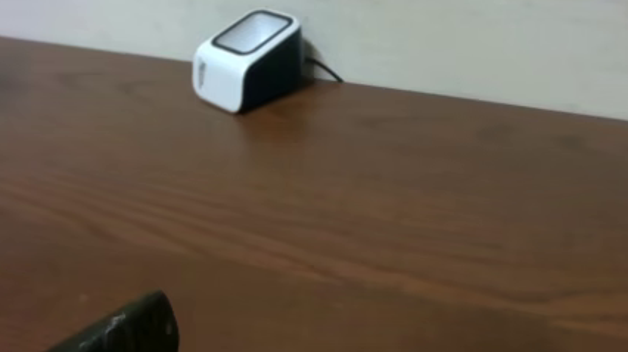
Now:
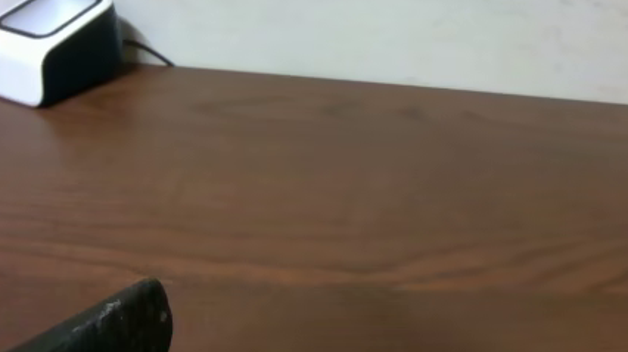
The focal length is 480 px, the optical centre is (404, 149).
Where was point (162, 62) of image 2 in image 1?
[334, 78]
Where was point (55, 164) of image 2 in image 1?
[247, 163]
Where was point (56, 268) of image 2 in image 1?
[246, 255]
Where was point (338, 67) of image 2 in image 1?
[494, 90]
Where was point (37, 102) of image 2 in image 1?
[236, 109]
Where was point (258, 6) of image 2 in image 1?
[424, 30]
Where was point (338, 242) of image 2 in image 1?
[492, 266]
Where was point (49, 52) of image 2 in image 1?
[249, 67]
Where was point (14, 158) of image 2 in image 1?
[217, 155]
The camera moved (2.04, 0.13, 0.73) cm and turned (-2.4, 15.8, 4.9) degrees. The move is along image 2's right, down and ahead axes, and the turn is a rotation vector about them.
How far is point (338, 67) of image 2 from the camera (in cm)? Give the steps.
In image 1: (494, 90)
Lens distortion: small
With the camera's turn undone = (494, 90) rotated by (2.4, -15.8, -4.9) degrees = (355, 68)
Disparity in x = 355 - 338 = 17 px
Pixels from centre = 355 - 404 = -49 px
Depth = (focal length * move right - pixels from centre * move ahead) / disparity = (480 * 2.04 - (-49) * 0.73) / 17 = (979.2 - (-35.77)) / 17 = 1014.97 / 17 = 59.7 cm
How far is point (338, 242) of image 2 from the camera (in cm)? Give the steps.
In image 1: (492, 266)
Lens distortion: small
With the camera's turn undone = (492, 266) rotated by (2.4, -15.8, -4.9) degrees = (367, 241)
Disparity in x = 367 - 338 = 29 px
Pixels from centre = 367 - 404 = -37 px
Depth = (focal length * move right - pixels from centre * move ahead) / disparity = (480 * 2.04 - (-37) * 0.73) / 29 = (979.2 - (-27.01)) / 29 = 1006.21 / 29 = 34.7 cm
